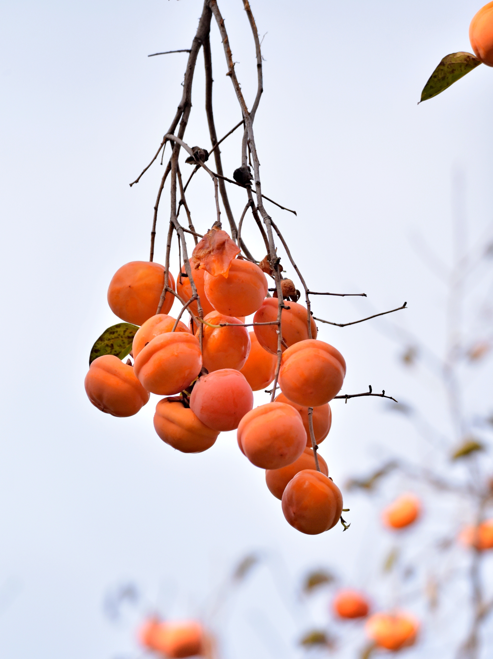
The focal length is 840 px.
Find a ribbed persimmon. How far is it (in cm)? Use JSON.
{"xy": [271, 435], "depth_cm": 68.8}
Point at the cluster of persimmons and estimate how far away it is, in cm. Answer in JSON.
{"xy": [227, 372], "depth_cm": 72.5}
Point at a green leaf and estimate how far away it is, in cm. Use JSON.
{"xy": [449, 73], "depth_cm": 85.7}
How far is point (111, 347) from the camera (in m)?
0.858
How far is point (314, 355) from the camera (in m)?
0.714
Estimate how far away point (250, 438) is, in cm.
69.1
